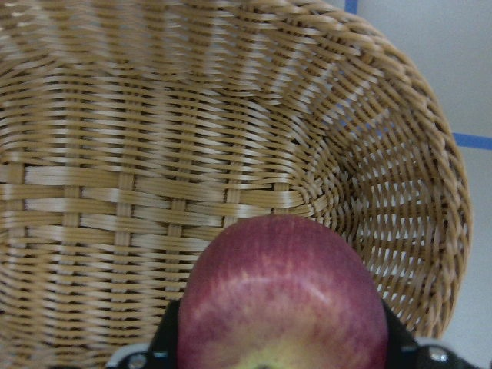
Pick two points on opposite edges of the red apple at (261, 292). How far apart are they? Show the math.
True size ≈ 6.7 cm
Edge pixels: (184, 292), (377, 292)
Size in the image = 377 - 184 = 193 px
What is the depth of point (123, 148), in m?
0.223
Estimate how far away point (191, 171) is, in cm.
23.5
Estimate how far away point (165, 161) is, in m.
0.230
